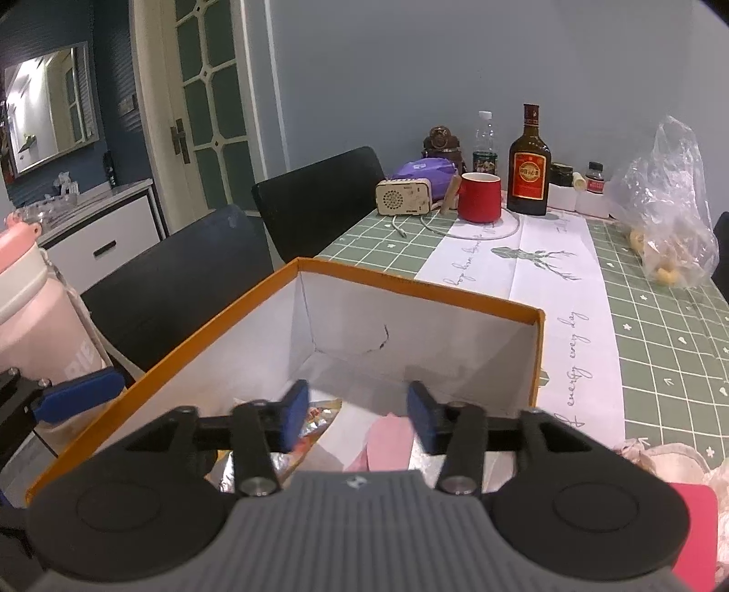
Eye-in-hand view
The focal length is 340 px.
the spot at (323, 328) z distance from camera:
32.7 cm
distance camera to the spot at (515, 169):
63.8 cm
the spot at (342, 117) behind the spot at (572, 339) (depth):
57.6 cm
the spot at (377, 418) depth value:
28.4 cm
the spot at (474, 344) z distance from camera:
25.3 cm
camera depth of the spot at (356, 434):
27.3 cm
